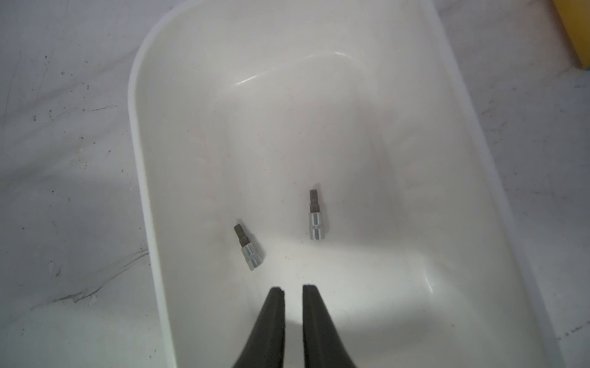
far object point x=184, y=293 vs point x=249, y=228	Point x=249, y=228
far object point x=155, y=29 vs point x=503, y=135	Point x=503, y=135
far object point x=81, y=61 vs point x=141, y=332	Point x=81, y=61
